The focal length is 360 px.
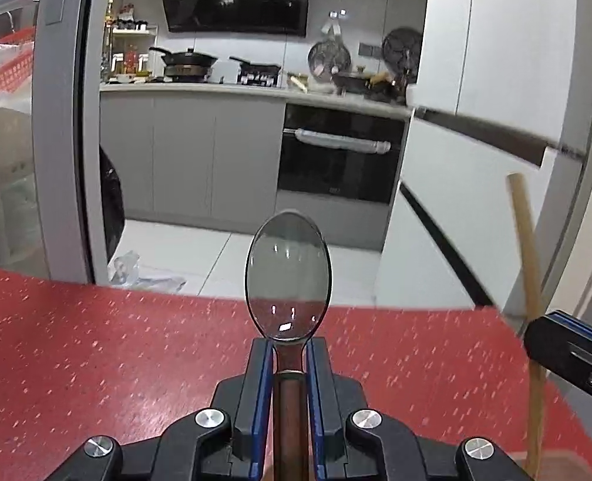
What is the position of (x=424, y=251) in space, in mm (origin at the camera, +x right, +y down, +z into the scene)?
(350, 28, 942)

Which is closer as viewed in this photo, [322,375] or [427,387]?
[322,375]

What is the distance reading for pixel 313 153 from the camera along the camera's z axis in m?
1.78

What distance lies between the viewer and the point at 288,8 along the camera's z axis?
1861 mm

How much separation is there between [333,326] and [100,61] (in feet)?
1.46

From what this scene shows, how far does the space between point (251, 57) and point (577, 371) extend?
91.73 inches

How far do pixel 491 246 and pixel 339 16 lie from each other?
1932mm

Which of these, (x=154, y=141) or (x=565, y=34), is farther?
(x=154, y=141)

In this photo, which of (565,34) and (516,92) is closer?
(565,34)

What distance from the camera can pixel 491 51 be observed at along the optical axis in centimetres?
60.3

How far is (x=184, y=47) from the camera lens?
2030 millimetres

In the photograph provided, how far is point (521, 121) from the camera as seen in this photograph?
502mm

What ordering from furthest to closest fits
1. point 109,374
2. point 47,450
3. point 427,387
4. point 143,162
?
1. point 143,162
2. point 427,387
3. point 109,374
4. point 47,450

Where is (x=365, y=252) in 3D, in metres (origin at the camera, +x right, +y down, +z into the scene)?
(0.381, 0.066, 1.964)

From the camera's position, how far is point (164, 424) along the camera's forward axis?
25.9 centimetres

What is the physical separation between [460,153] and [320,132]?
1.05m

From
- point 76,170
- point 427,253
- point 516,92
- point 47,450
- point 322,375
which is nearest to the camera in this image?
point 322,375

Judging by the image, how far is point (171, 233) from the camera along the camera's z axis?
189.8 cm

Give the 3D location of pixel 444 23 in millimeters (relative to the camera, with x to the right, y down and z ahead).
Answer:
(445, -654, 878)

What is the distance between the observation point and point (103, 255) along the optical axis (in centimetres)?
48.0

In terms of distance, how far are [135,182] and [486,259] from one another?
6.085ft

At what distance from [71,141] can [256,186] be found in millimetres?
1530

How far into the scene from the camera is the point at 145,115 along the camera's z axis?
1.75 m
